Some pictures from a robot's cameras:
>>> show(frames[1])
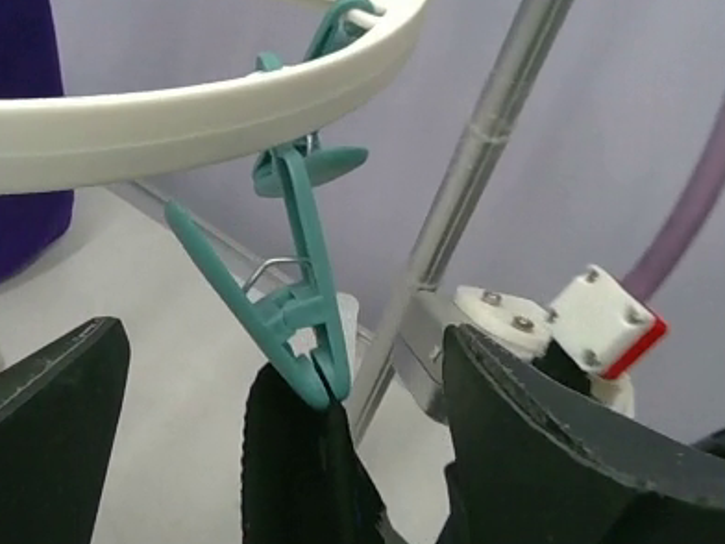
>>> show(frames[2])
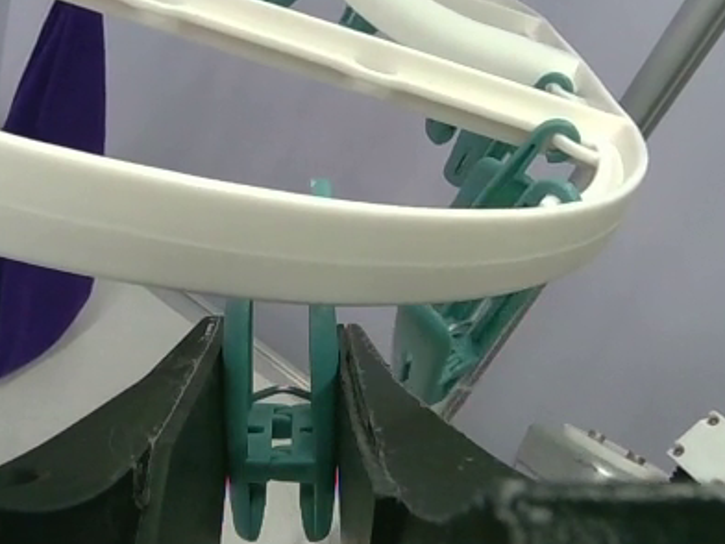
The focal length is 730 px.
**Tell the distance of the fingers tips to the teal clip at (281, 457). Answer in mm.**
approx. 30 millimetres

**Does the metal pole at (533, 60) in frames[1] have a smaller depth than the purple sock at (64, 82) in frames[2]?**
yep

